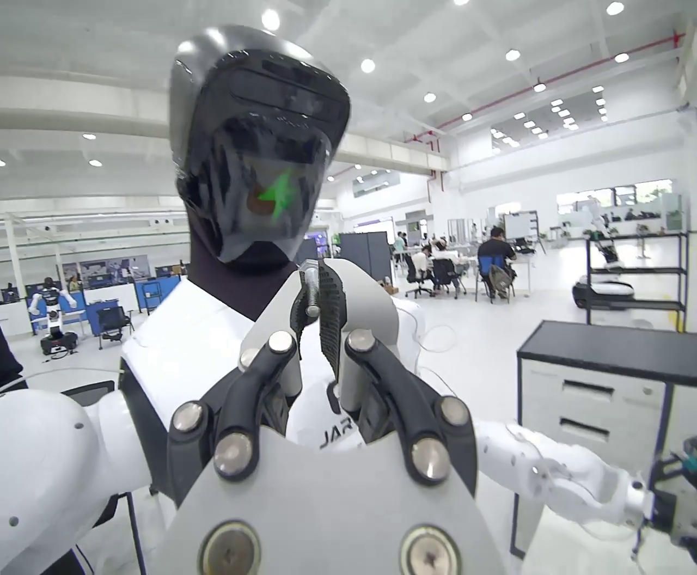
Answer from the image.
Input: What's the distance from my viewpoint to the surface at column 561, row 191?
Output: 16.7 ft
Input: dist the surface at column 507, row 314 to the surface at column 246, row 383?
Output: 14.9 ft
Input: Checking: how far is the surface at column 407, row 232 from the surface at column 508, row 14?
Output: 14.0 ft
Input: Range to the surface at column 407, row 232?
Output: 21.9 ft
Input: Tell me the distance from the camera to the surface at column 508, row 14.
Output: 10.4 ft
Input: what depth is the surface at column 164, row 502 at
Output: 5.0 ft
